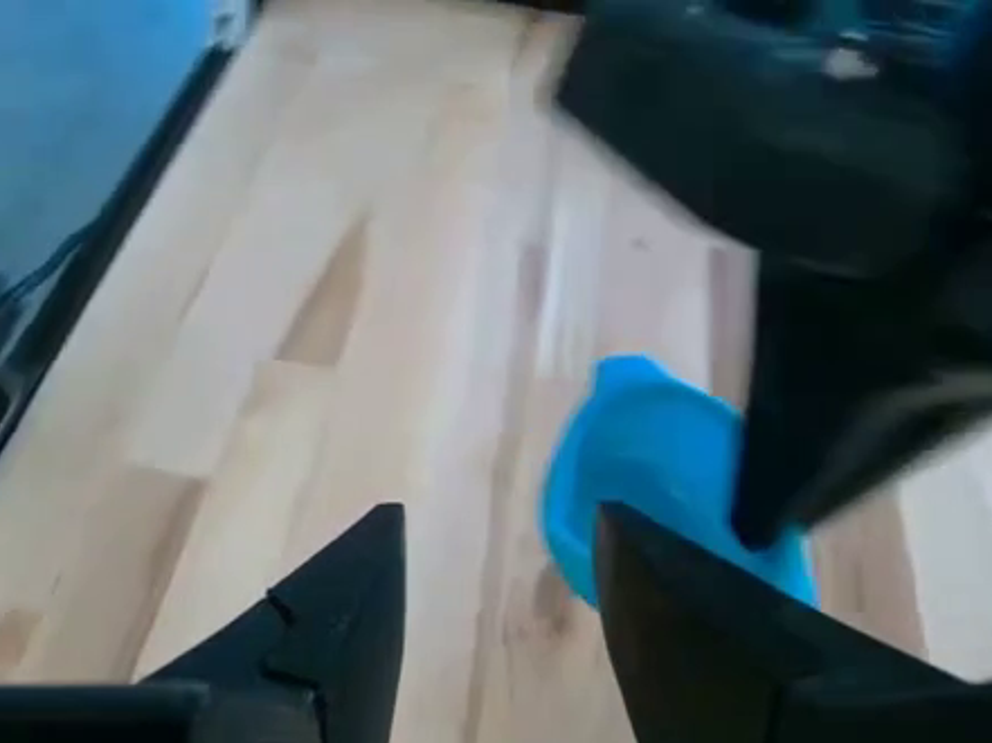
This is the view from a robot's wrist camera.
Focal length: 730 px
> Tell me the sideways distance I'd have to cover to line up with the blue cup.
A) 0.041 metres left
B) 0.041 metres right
B
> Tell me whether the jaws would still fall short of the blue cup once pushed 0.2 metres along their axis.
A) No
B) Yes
A
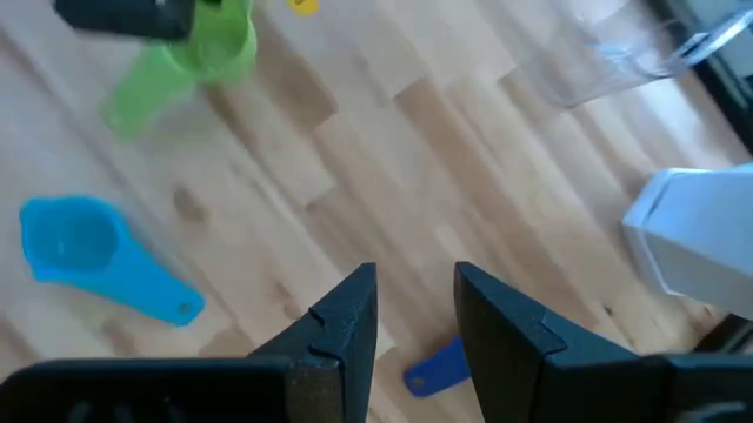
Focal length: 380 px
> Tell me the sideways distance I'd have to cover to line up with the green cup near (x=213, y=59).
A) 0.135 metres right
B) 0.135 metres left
B
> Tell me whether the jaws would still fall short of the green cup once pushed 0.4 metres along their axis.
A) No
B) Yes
A
